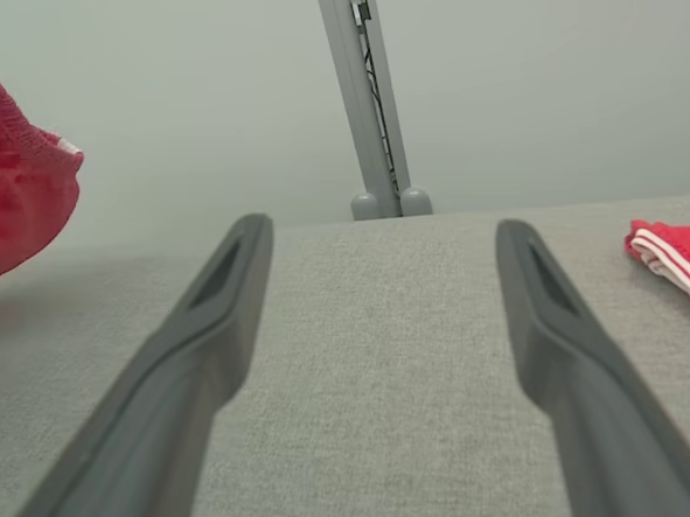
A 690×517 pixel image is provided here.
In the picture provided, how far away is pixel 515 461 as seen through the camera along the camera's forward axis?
0.769ft

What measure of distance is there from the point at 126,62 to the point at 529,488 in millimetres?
742

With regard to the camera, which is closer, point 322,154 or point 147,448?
point 147,448

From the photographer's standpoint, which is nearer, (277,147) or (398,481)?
(398,481)

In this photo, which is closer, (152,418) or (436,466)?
(152,418)

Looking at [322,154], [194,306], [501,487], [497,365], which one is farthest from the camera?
[322,154]

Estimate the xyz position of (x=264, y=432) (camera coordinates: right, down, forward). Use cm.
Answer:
(-3.8, 8.1, 28.2)

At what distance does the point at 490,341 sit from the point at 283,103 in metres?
0.529

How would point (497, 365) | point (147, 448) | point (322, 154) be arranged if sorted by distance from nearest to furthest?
1. point (147, 448)
2. point (497, 365)
3. point (322, 154)

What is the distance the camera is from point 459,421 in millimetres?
257

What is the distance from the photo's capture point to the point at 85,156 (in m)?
0.871

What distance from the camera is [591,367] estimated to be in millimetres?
74

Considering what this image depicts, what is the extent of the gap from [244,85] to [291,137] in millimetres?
89

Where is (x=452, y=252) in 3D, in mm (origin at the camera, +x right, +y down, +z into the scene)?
(73, -4, 384)

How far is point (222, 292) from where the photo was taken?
89 millimetres

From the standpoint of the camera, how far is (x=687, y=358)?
254 millimetres

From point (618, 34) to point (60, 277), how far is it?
60.3 cm

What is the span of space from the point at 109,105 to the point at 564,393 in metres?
0.852

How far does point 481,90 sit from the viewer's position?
2.166 feet

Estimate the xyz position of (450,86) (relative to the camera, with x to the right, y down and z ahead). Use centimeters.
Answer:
(12.7, -20.8, 66.9)

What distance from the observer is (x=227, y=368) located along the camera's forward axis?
86 millimetres

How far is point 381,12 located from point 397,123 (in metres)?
0.138

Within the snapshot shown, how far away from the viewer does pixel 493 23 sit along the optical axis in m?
0.614
